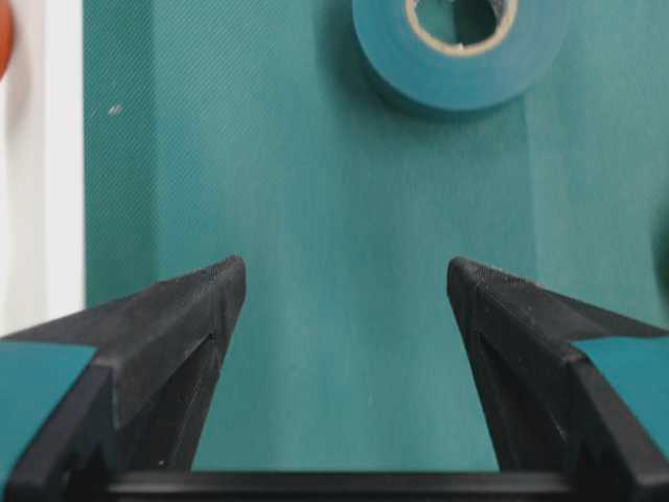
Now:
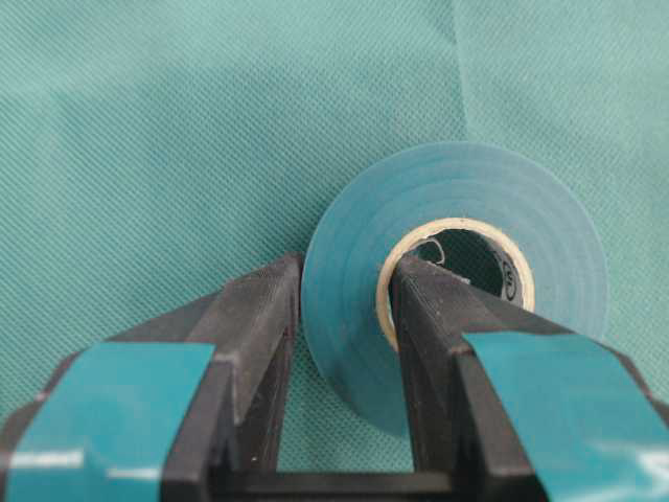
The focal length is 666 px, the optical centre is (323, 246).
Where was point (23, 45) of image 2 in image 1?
out of view
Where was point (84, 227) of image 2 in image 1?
out of view
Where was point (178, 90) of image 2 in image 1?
out of view
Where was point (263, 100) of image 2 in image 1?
out of view
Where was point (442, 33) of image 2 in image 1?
out of view
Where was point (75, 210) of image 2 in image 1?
out of view
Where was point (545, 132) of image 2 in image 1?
out of view
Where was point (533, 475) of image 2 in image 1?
on the gripper
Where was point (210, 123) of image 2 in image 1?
out of view
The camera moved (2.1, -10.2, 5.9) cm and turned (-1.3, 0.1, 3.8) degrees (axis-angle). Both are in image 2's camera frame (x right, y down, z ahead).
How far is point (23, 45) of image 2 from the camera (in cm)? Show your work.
Match in image 1: out of view, so can't triangulate
Estimated depth ≈ 17.8 cm
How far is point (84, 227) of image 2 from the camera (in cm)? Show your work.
Match in image 1: out of view, so can't triangulate
Estimated depth ≈ 17.6 cm
